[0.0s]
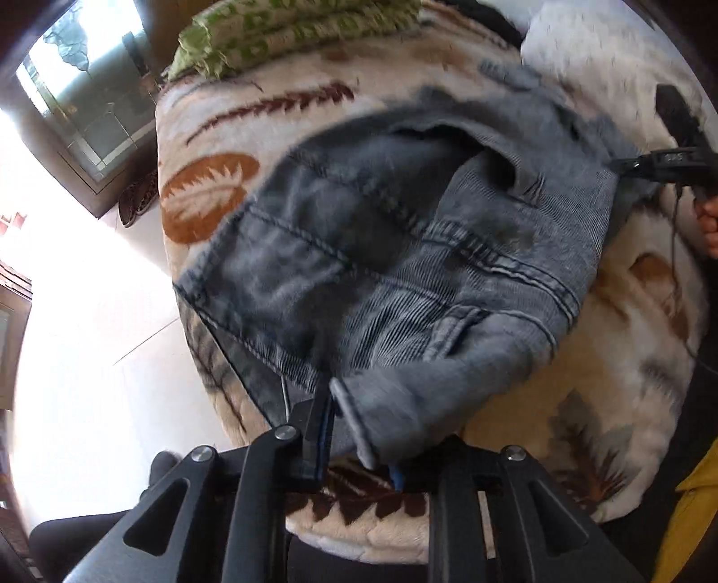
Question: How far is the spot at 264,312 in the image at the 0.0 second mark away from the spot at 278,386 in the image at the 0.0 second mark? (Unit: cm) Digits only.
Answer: 4.6

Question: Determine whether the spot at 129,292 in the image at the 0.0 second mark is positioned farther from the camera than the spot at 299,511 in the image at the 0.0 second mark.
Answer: yes

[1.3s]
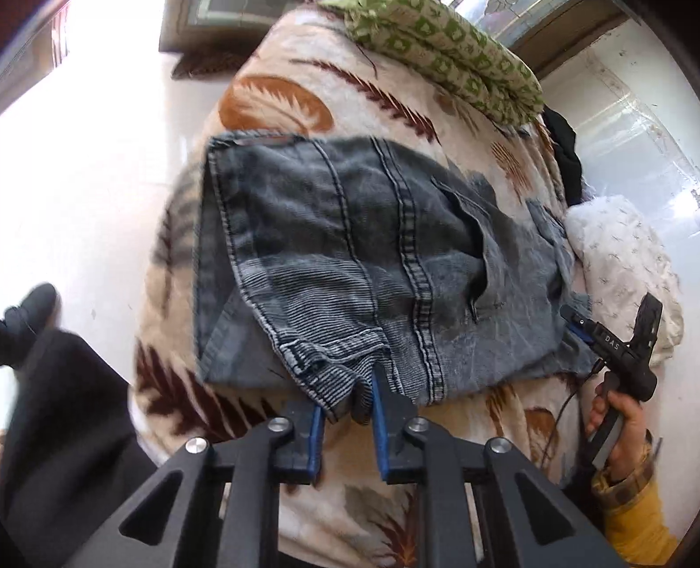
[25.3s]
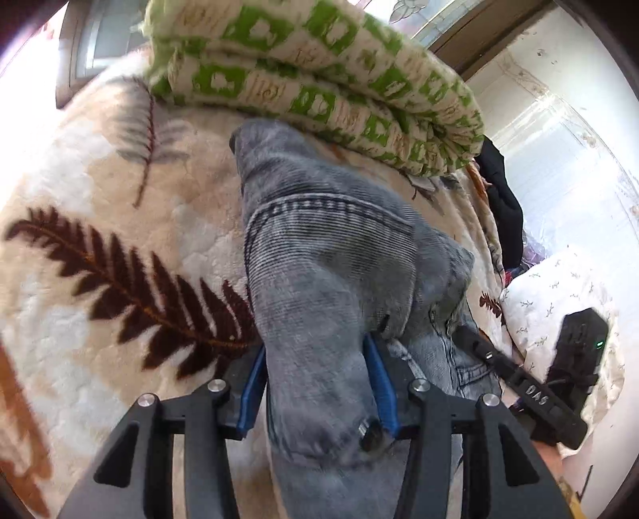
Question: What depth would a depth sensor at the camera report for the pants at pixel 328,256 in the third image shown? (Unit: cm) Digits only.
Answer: 9.6

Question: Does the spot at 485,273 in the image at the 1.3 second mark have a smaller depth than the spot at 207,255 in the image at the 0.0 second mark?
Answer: no

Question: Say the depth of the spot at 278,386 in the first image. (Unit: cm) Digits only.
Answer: 14.7

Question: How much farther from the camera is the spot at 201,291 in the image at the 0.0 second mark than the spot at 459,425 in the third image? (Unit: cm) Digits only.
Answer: 7.8

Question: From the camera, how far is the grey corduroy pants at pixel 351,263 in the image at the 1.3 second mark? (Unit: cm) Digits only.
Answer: 14.7

